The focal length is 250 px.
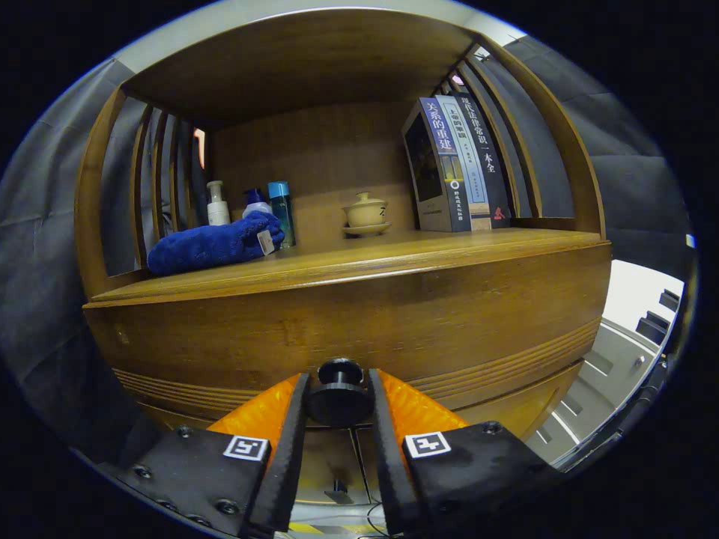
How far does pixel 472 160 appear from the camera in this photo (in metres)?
0.30

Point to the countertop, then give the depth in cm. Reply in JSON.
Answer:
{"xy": [377, 259], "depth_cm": 15.4}

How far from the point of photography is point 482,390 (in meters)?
0.16

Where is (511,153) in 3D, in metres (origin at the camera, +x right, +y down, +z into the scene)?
(0.232, -0.201, 0.274)

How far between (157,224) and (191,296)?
26.4 cm

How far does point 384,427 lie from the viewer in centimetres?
7.7

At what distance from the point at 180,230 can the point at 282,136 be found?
33.4 centimetres

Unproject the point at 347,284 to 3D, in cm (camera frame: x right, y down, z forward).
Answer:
(-0.7, 1.0, 14.4)

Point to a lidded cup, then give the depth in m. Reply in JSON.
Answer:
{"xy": [366, 213], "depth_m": 0.413}

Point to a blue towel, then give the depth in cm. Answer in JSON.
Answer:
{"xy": [212, 245], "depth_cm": 25.1}

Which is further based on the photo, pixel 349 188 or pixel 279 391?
pixel 349 188

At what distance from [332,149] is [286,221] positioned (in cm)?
22.2

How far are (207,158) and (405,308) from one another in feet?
1.93

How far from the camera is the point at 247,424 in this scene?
73 millimetres

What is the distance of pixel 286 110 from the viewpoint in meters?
0.45

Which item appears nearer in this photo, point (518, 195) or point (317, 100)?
point (518, 195)

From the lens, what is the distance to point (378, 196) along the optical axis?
511 mm

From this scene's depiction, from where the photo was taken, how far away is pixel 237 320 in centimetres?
14.4

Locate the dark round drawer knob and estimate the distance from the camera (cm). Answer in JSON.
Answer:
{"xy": [339, 397], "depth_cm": 10.9}

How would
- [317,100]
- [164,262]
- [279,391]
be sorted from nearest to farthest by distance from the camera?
[279,391]
[164,262]
[317,100]

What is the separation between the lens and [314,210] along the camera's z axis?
50.9cm
